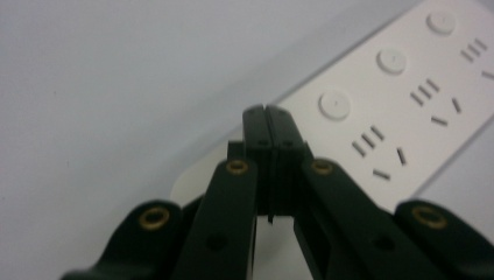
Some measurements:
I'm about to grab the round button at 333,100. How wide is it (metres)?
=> Probably around 0.015 m.
